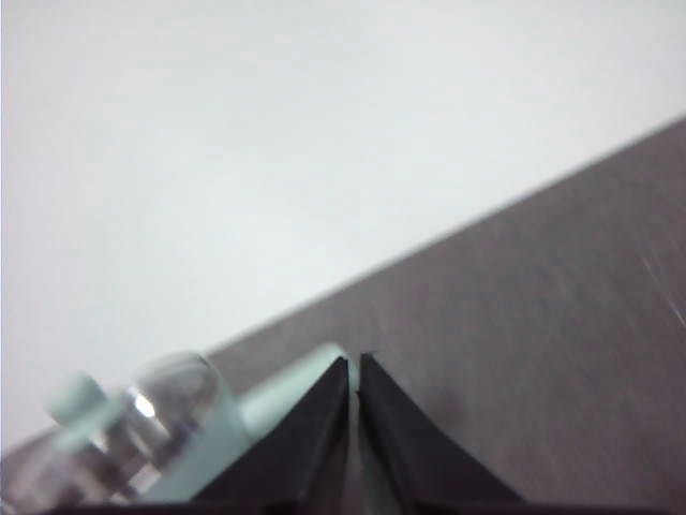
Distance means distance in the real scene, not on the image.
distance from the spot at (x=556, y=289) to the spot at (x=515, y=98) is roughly thirteen inches
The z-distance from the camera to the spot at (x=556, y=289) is eighteen inches.
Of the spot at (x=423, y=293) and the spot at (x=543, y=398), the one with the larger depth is the spot at (x=423, y=293).
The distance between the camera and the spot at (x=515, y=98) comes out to twenty-six inches.
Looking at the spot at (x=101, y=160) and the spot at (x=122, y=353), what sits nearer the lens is the spot at (x=101, y=160).
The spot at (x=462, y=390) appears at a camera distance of sixteen inches.
